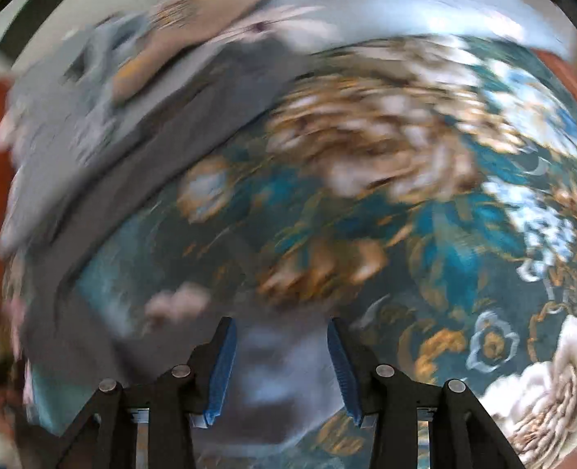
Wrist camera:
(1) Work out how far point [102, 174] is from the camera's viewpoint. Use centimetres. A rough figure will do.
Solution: Close to 34 cm.
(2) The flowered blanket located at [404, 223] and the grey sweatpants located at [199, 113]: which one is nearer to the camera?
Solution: That would be the flowered blanket.
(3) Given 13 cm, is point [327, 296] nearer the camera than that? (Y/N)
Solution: N
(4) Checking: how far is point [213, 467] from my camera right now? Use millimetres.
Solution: 174 mm or so.
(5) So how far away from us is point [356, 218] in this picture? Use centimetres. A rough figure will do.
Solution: It's about 21 cm away.
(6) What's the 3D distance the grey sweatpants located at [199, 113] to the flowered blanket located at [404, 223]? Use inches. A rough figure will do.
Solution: Roughly 11 in.
